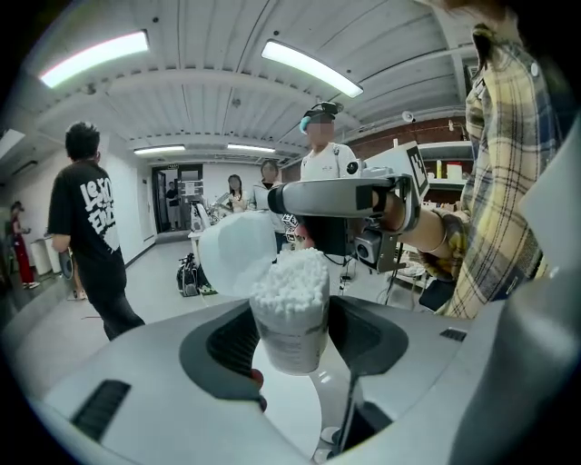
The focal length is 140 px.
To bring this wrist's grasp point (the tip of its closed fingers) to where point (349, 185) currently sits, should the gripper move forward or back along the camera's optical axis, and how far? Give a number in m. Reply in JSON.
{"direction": "back", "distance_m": 0.024}

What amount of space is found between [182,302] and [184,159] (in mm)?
4151

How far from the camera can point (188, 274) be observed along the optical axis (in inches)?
54.68

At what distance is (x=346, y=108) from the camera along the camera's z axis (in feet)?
6.276

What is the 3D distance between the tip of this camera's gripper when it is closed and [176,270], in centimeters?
294.9

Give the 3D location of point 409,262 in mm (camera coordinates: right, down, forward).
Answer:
(1331, 355, 1257)

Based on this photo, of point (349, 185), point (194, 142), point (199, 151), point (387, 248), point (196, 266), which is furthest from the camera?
point (199, 151)

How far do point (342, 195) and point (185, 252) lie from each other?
3885 millimetres

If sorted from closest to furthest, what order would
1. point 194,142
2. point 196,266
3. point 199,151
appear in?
point 196,266, point 194,142, point 199,151

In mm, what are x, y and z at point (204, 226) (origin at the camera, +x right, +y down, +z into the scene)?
(-1188, -69, 1685)

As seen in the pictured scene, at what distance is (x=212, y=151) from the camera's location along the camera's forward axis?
3.210 m

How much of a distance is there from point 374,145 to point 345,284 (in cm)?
259.4

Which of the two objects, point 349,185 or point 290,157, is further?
point 290,157

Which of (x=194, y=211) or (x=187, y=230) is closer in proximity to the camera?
(x=194, y=211)

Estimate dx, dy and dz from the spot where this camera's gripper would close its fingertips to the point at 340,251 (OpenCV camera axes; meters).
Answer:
(0.053, -0.029, 0.054)

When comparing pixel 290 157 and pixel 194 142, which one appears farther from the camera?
pixel 290 157

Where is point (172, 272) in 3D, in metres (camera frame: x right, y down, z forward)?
(-2.105, 0.731, 1.926)

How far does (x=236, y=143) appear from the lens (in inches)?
117.09

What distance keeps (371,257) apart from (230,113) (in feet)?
10.429

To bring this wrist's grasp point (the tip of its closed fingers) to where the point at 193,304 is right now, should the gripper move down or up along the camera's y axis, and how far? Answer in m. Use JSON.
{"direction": "down", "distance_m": 0.806}

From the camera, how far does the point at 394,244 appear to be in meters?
0.137

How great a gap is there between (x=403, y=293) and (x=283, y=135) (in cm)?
401.1

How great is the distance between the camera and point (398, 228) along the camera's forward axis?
122 millimetres

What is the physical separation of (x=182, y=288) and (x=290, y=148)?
13.686 ft

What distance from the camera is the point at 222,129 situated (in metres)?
2.500

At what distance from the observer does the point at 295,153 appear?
387.8 cm

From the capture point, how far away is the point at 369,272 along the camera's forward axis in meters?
2.051
